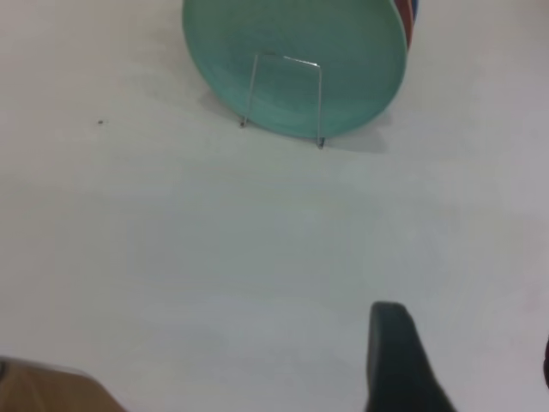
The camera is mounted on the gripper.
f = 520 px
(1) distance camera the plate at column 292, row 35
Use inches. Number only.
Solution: 20
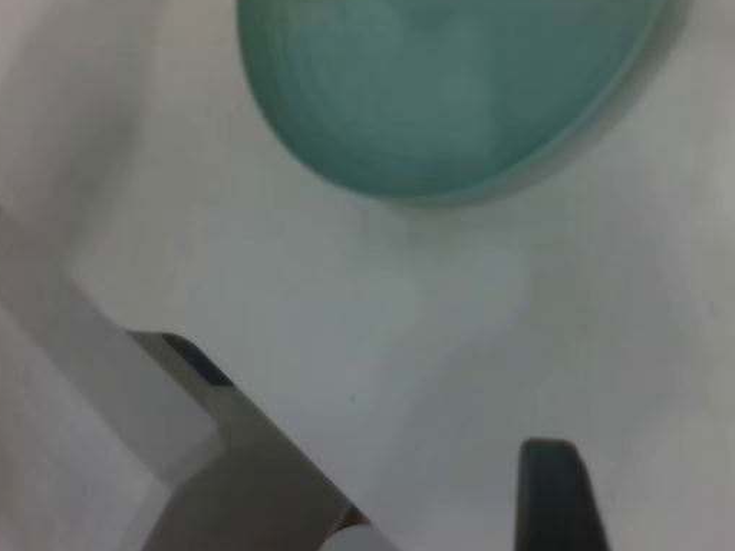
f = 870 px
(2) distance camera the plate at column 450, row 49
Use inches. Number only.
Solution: 14
